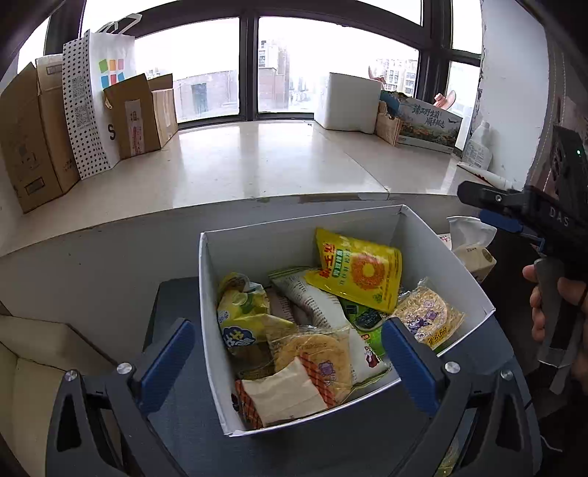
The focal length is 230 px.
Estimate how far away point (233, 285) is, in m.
0.23
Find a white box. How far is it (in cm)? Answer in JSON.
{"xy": [254, 250], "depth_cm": 27.7}
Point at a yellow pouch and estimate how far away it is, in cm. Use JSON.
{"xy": [362, 272], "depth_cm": 26.9}
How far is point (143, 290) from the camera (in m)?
0.34
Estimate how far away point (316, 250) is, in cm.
30.7
